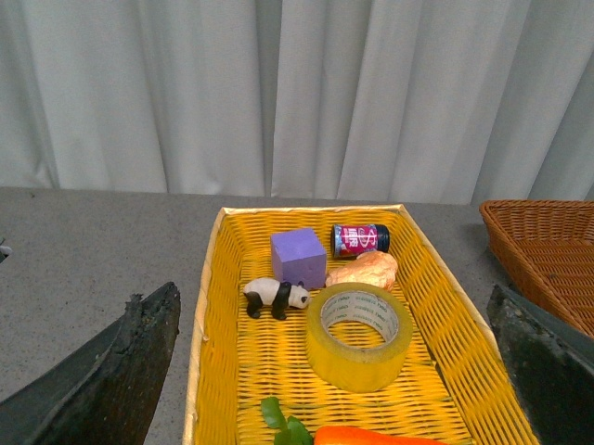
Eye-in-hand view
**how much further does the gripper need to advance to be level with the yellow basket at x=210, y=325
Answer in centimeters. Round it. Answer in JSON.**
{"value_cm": 19}

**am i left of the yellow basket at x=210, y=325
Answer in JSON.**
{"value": false}

